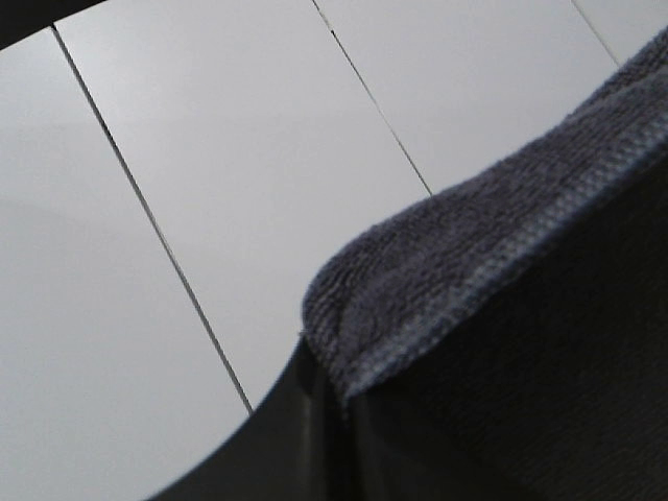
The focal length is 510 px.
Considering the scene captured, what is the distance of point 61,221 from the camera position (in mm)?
735

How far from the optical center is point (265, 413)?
0.08 m

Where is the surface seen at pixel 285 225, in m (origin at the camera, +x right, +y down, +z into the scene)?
(-0.068, -0.003, 0.755)

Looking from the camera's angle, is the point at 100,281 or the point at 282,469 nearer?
the point at 282,469

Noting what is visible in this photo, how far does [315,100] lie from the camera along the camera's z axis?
32.06 inches

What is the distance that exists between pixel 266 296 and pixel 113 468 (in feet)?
0.91

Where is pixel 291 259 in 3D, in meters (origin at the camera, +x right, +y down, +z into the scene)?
(-0.058, 0.045, 0.739)

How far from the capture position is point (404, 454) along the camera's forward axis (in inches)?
2.73

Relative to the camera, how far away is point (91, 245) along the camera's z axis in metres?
0.73

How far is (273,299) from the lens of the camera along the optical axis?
72.0 cm

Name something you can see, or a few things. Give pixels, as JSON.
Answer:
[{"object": "stitched hem", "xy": [491, 273]}]

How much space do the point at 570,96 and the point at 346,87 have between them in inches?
14.37

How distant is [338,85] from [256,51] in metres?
0.14

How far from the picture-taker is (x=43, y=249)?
2.374ft

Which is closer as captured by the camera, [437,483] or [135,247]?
[437,483]

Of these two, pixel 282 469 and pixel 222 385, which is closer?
pixel 282 469

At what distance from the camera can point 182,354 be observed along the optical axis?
693mm

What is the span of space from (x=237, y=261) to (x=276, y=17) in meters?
0.41
